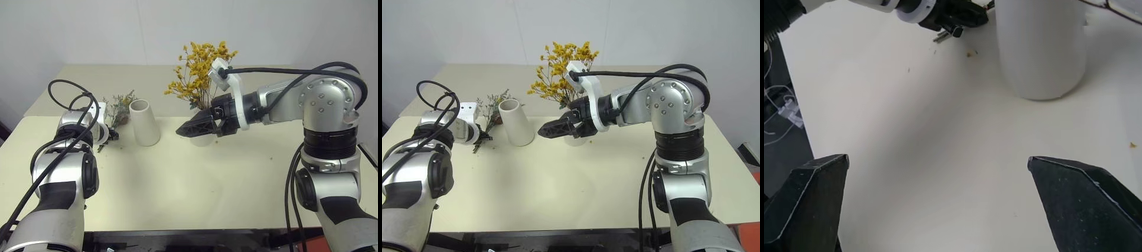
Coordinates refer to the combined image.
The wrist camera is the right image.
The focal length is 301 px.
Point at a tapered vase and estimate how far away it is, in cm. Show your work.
Position in the image: (1042, 44)
Opposite edges: (996, 28), (1086, 22)
Apparent size = sqrt((1086 - 996)^2 + (28 - 22)^2) = 90 px
Actual size ≈ 7.5 cm
Depth = focal length * actual size / apparent size = 301 * 7.5 / 90 = 25.1 cm
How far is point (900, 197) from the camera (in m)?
0.320
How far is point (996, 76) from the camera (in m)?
0.347
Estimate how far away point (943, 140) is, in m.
0.334
